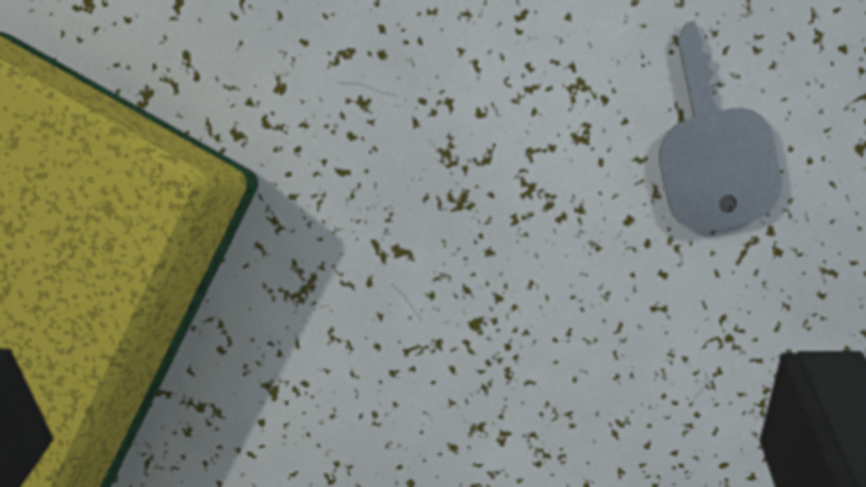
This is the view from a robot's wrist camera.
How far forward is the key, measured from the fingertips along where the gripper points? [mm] 80
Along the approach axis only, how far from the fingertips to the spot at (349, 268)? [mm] 76
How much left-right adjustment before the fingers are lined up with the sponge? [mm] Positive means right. -70
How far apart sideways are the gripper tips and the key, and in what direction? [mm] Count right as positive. 57
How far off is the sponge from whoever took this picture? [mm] 152
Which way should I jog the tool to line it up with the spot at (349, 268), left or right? left
